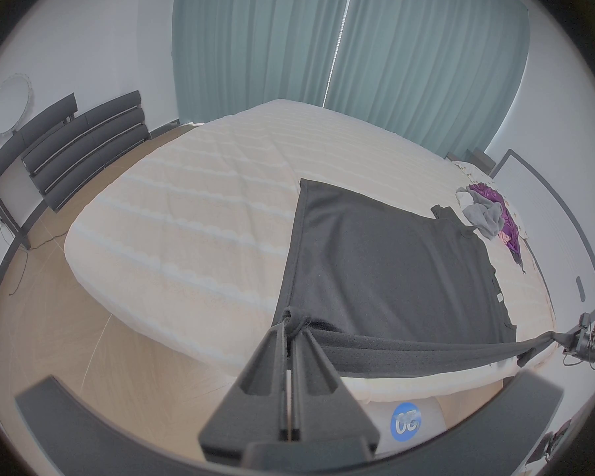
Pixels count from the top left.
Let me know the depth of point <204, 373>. I'd say 410 millimetres.
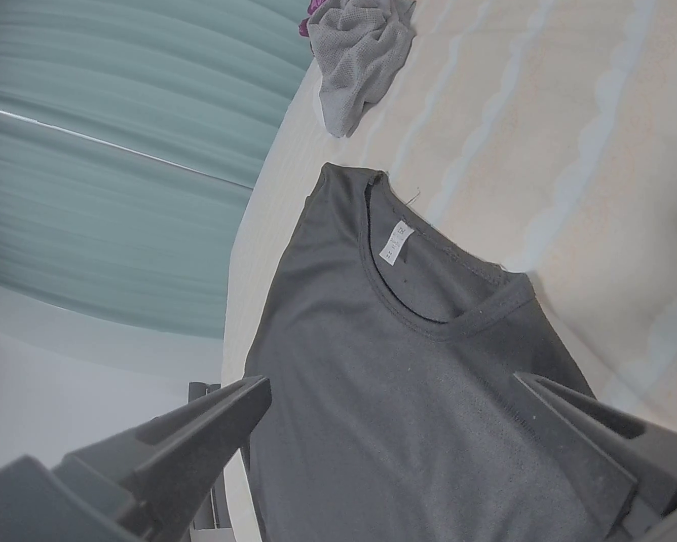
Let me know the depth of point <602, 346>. I'd say 74 millimetres.
